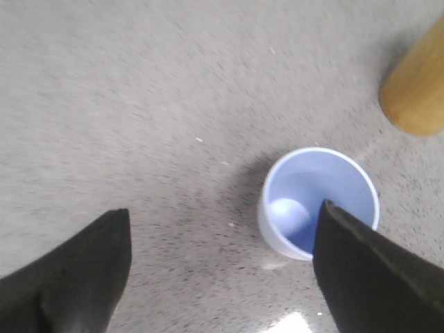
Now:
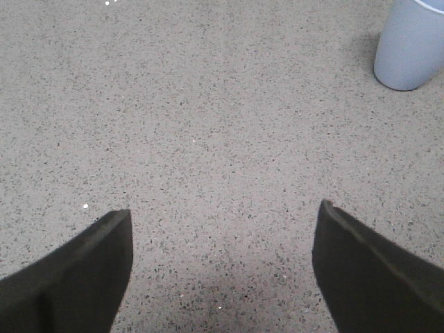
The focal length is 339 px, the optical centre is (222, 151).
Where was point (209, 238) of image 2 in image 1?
out of view
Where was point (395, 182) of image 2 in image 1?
out of view
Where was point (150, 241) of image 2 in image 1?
out of view
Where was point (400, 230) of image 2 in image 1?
out of view
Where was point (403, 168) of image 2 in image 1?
out of view
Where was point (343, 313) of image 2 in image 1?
on the gripper
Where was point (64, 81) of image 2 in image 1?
out of view
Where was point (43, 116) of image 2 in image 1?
out of view
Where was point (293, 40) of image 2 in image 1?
[158, 202]
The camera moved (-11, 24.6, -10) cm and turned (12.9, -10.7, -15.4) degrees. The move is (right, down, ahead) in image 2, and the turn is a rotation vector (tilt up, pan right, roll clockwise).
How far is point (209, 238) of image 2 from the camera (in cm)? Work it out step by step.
In image 1: out of view, so can't triangulate
Estimated depth ≈ 28.6 cm
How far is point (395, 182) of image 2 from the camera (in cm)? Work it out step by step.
In image 1: out of view, so can't triangulate
Estimated depth ≈ 31.4 cm
